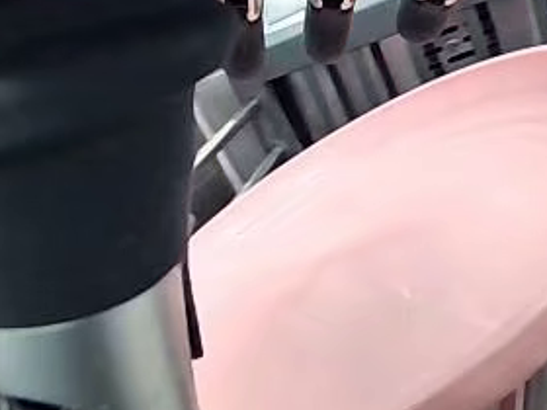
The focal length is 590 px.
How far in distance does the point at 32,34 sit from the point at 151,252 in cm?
2.4

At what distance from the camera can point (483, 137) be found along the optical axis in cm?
22.2

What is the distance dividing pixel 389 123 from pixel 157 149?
221 millimetres

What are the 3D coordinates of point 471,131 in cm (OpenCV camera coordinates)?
(7.7, -2.9, 22.9)

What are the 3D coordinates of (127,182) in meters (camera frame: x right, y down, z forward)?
(-0.013, -0.002, 0.054)

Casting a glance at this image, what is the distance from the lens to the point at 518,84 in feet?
0.722

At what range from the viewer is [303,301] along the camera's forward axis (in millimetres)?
228

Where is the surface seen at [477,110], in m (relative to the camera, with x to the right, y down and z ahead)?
(0.080, -0.038, 0.232)

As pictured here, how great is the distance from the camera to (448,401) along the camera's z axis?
0.367ft

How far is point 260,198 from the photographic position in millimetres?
299

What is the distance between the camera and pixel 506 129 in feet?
0.704

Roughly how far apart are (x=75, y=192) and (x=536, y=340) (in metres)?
0.094

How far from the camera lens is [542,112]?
20.5 cm

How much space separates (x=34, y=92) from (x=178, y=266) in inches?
1.01

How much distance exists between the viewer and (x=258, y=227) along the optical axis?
28.5 cm

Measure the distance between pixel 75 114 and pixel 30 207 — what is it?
1.1 centimetres

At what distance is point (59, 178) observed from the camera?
5.2cm

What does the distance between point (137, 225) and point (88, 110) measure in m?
0.013
